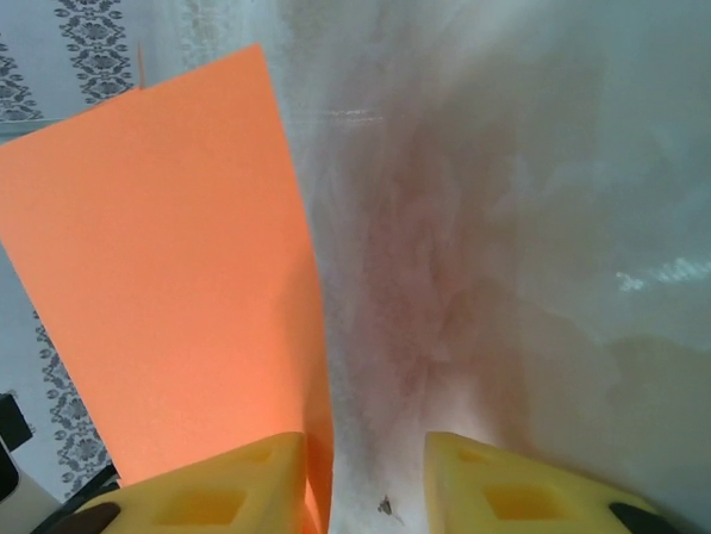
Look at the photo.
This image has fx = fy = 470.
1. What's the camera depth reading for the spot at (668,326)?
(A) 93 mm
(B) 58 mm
B
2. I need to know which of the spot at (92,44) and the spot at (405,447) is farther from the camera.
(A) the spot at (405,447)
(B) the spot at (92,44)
B
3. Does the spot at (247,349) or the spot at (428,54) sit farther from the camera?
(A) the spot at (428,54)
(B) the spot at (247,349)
B
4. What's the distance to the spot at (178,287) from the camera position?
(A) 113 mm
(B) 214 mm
A
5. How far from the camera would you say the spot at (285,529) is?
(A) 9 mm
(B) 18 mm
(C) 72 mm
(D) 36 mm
C
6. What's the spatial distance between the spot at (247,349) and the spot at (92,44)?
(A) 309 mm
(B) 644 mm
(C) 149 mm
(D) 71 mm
B
